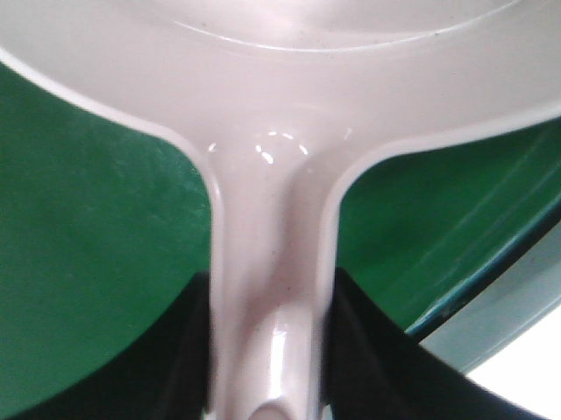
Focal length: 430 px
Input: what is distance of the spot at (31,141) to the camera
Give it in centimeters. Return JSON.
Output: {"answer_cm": 21.2}
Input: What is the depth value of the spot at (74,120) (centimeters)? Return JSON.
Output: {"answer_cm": 20.0}
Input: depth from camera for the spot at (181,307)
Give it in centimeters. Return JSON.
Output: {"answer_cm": 9.3}
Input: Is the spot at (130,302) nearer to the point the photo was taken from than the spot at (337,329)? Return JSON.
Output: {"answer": false}
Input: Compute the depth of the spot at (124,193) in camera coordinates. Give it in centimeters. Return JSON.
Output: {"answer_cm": 21.4}
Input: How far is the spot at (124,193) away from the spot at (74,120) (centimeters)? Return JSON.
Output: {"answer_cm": 4.0}
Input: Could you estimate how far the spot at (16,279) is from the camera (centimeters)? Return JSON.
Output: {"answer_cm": 26.5}
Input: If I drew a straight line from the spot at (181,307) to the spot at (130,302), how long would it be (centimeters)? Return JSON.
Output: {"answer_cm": 17.3}
